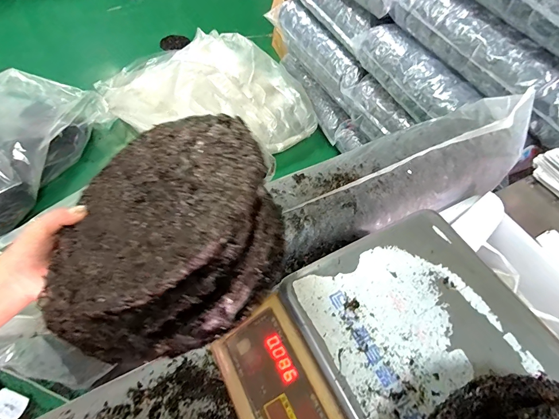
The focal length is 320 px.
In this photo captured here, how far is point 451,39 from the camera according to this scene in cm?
97.2

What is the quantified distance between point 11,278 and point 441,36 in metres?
1.18

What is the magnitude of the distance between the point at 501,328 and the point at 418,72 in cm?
93.7

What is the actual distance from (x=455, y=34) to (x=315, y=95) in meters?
0.85

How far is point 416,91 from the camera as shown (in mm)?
1057

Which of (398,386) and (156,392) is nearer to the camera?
(398,386)

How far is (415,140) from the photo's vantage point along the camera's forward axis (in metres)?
0.66

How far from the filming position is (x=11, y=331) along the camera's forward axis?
0.55 meters

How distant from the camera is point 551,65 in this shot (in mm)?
835

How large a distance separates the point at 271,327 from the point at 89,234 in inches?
8.60

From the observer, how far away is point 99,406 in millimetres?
519

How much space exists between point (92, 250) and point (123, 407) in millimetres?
393

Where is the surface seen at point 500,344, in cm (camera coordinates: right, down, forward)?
(22.6, 13.8, 34.3)

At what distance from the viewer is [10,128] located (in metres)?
1.47

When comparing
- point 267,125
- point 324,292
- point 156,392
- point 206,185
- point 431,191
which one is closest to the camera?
point 206,185

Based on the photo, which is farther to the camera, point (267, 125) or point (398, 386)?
point (267, 125)

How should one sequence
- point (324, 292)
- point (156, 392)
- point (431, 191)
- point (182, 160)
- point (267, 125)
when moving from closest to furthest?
1. point (182, 160)
2. point (324, 292)
3. point (156, 392)
4. point (431, 191)
5. point (267, 125)

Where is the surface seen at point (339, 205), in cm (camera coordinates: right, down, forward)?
(10.2, -0.8, 55.7)

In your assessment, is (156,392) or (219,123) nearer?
(219,123)

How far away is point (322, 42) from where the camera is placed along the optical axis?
143.5 cm

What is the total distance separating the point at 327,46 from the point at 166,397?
4.641 ft

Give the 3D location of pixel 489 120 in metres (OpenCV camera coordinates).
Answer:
(0.453, -0.193, 0.711)

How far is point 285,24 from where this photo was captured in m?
1.57
